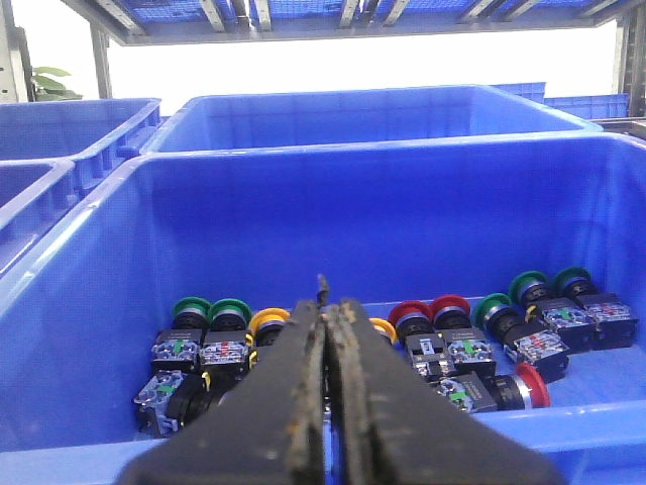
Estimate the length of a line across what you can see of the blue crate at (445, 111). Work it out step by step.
Actual size ~ 42.3 cm
Opposite edges: (163, 125), (542, 106)
Size in pixels = sqrt((542 - 163)**2 + (125 - 106)**2) = 379 px
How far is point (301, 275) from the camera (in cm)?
46.1
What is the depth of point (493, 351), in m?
0.408
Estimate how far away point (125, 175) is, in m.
0.370
